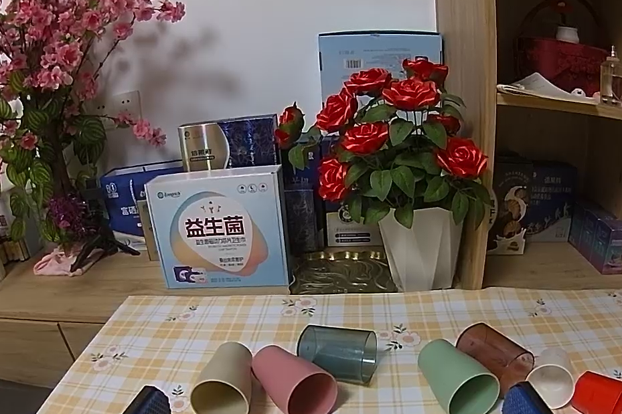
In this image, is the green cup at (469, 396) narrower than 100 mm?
Yes

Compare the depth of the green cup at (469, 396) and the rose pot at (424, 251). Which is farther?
The rose pot

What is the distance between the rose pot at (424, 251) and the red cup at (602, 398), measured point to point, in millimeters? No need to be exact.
404 mm

